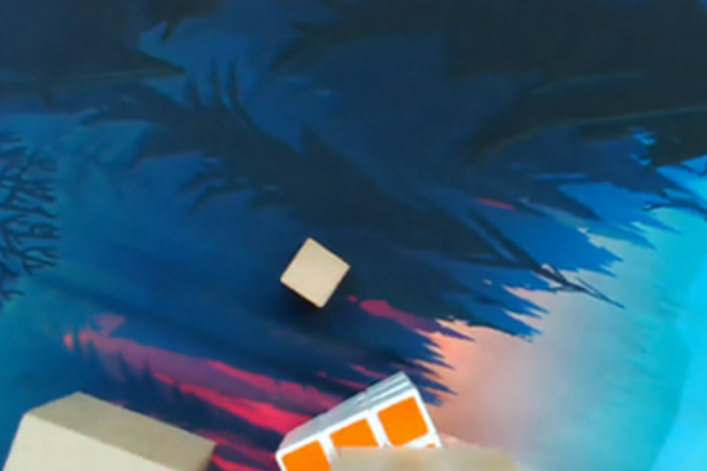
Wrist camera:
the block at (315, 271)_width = 2.0 cm
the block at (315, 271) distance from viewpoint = 34.1 cm
